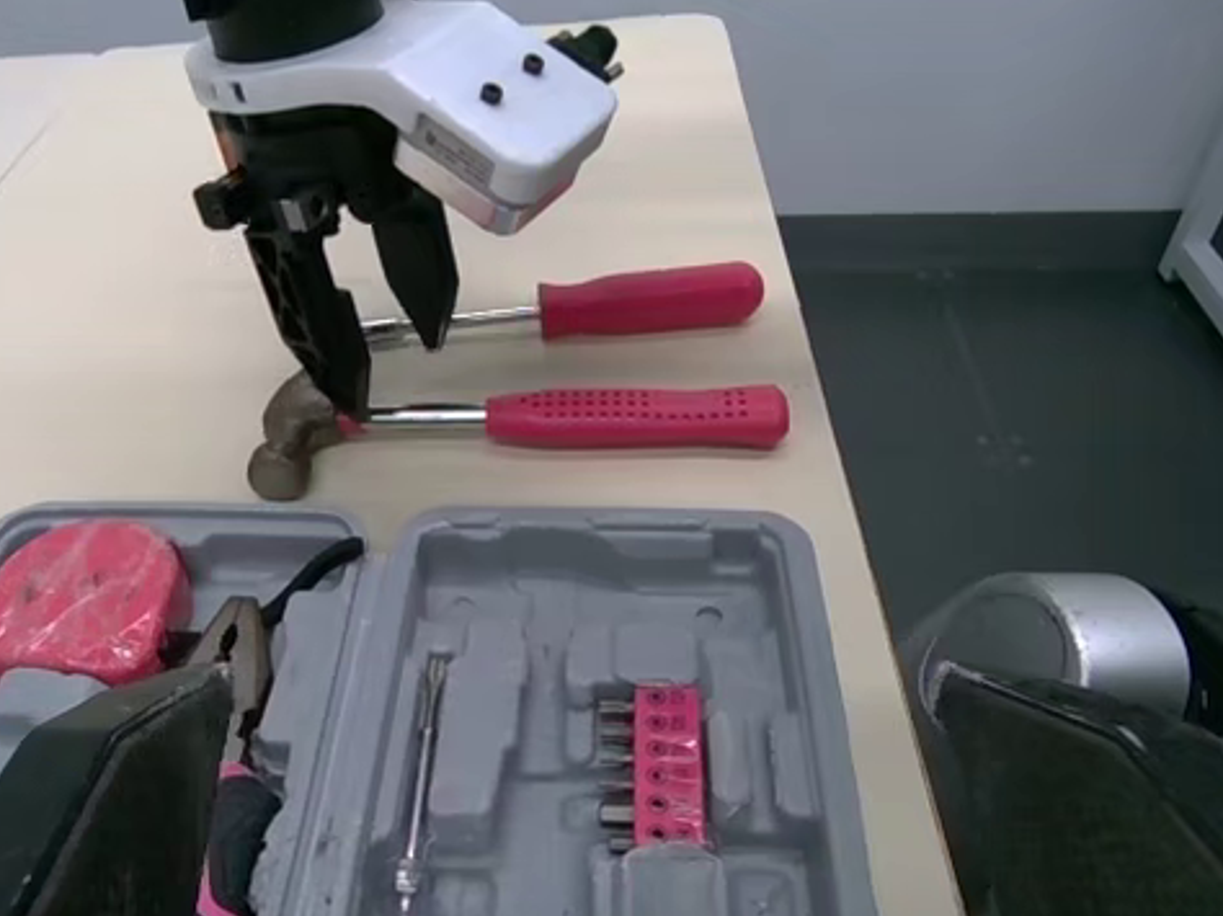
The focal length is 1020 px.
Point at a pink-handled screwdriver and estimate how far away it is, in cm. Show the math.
Pixel: (744, 416)
Opposite edges: (370, 418), (788, 418)
Size in pixels = 788 - 370 = 418 px
Physical size ~ 14.4 cm
Depth = focal length * physical size / size in pixels = 1020 * 14.4 / 418 = 35.1 cm
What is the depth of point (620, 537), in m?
0.292
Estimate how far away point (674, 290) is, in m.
0.386
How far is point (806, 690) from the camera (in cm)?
25.1
